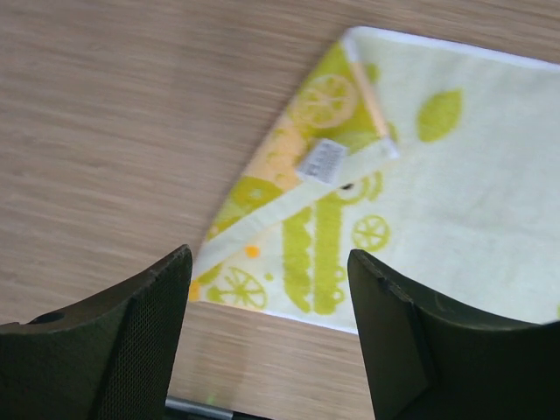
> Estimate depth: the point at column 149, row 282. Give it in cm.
roughly 10.1 centimetres
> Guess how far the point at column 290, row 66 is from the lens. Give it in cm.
roughly 23.9 centimetres
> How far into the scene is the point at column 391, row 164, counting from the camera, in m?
roughly 0.256 metres
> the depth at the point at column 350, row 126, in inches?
roughly 9.7 inches
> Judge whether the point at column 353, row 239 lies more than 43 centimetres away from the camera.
no
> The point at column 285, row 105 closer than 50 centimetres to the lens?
yes
